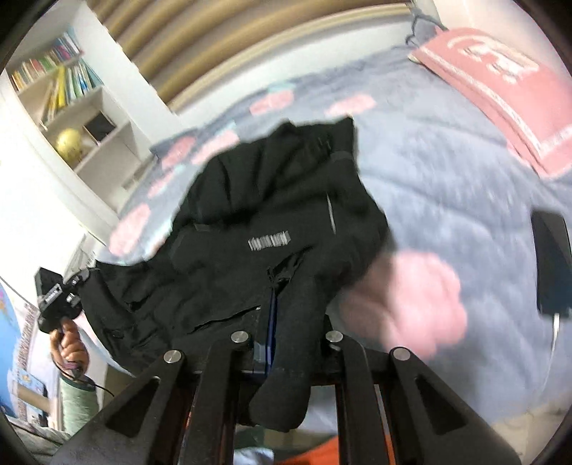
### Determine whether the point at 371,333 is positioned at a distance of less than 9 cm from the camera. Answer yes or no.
no

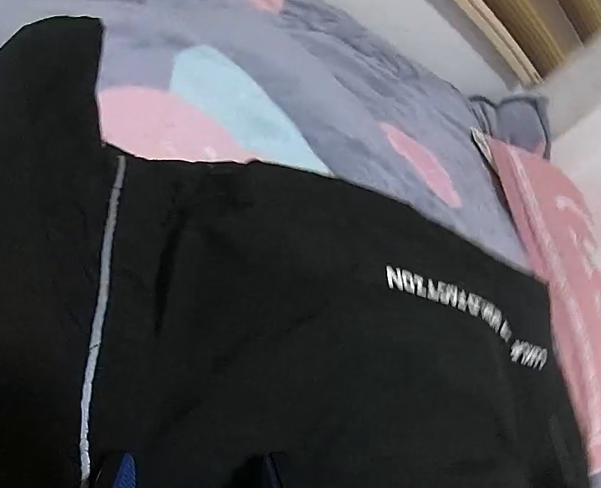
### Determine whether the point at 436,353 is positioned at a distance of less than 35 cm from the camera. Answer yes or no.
yes

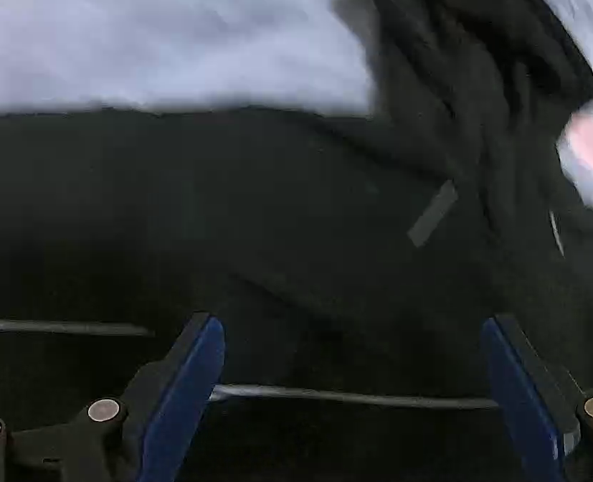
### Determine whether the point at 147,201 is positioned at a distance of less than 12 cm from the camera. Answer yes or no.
no

